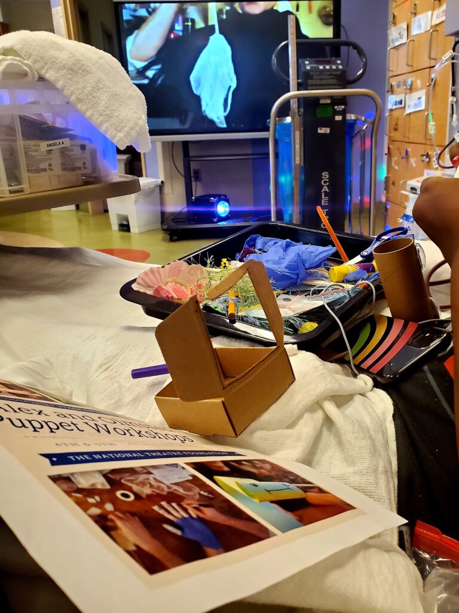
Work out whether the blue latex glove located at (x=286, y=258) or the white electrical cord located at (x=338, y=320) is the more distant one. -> The blue latex glove
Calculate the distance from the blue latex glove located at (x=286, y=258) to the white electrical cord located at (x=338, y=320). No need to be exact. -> 23 cm
